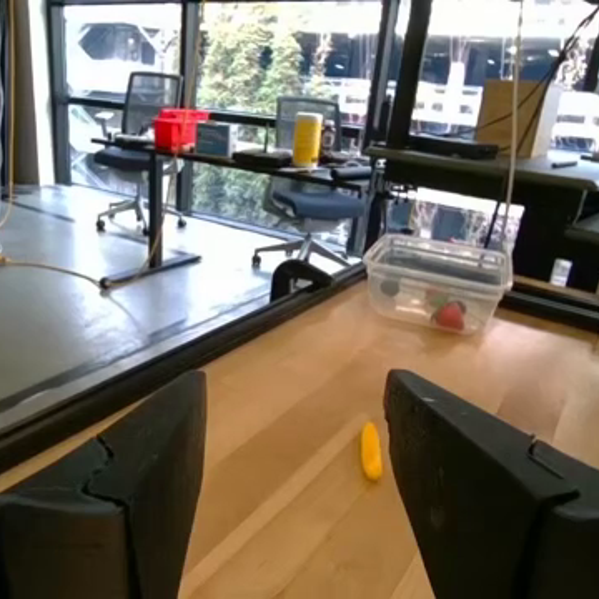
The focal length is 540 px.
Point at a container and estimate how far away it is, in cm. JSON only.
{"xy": [438, 283], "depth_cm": 60.3}
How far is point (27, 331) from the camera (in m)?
2.404
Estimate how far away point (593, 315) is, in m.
0.674
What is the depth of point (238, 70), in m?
3.684
